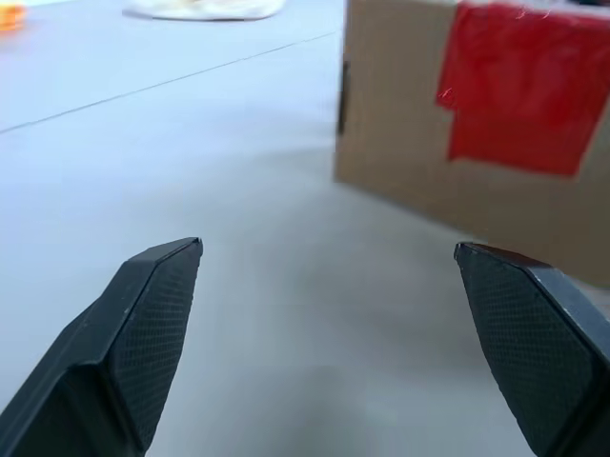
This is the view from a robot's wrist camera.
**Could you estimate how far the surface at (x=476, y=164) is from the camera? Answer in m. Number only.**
0.157

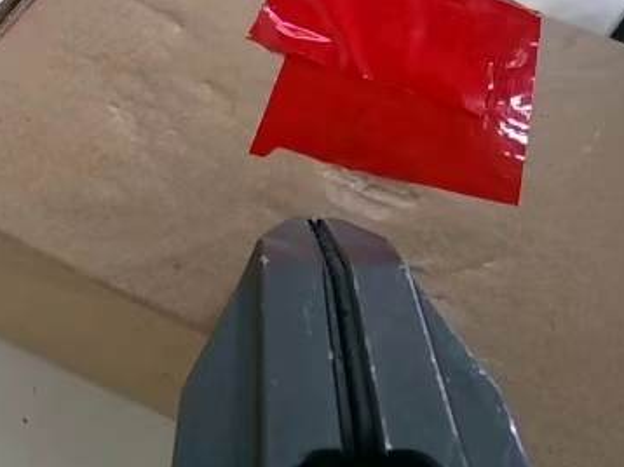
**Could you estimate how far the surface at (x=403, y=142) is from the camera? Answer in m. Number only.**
0.118

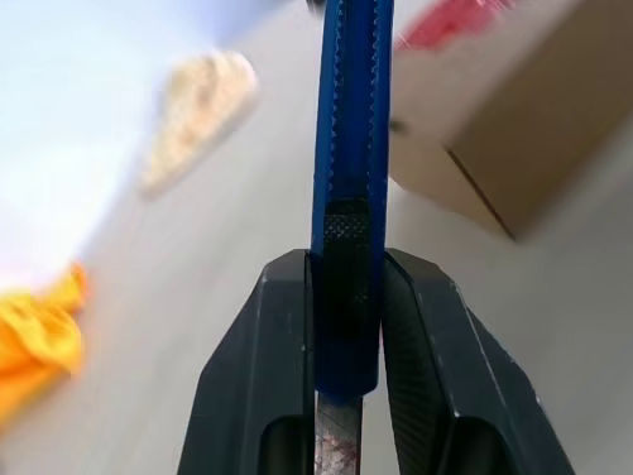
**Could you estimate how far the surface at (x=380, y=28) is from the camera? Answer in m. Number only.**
0.095

